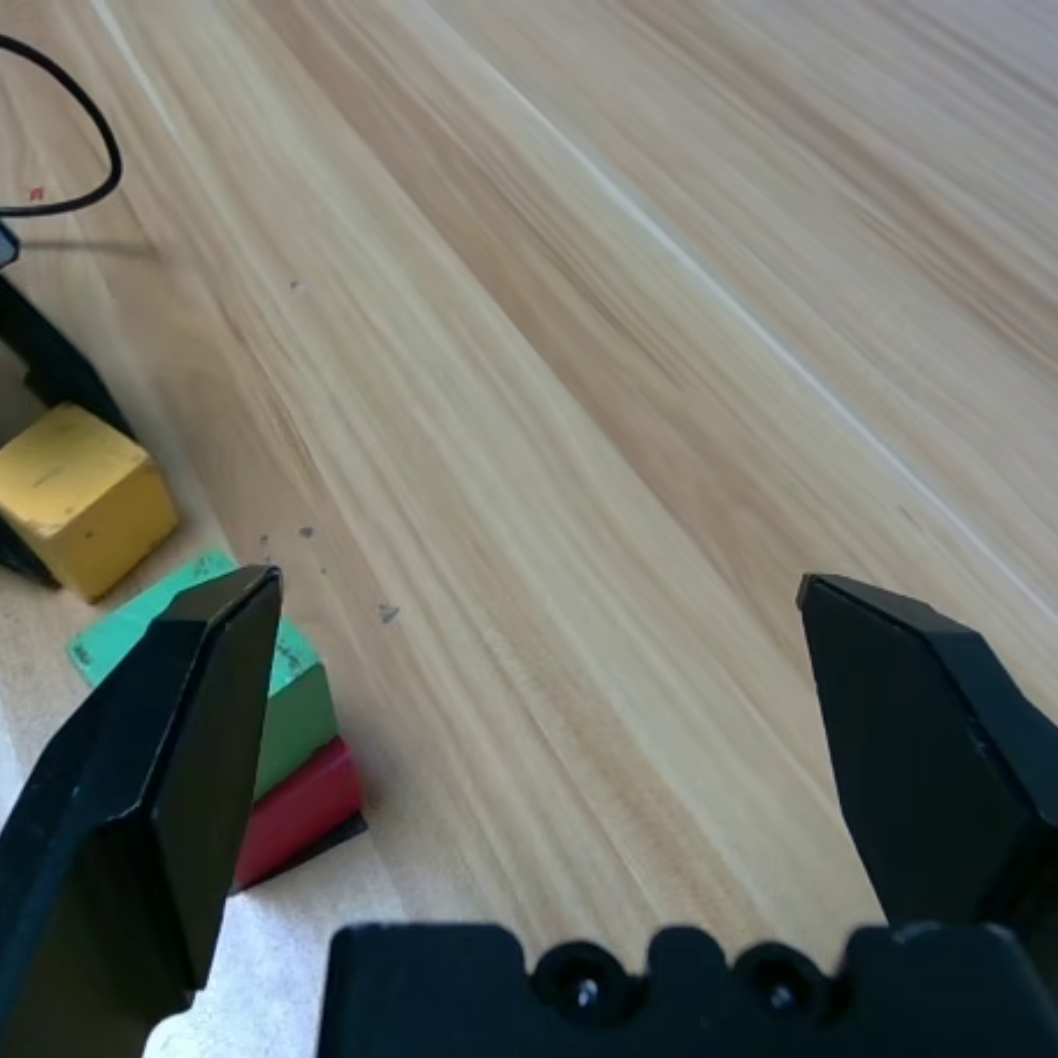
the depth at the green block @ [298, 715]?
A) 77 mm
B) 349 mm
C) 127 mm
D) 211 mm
D)
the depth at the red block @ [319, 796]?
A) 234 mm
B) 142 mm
A)
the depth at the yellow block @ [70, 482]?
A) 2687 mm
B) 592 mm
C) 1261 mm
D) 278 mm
D)
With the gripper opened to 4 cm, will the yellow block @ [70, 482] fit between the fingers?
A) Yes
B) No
B)
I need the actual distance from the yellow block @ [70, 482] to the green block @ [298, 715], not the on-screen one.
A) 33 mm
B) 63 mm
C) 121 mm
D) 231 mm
C)
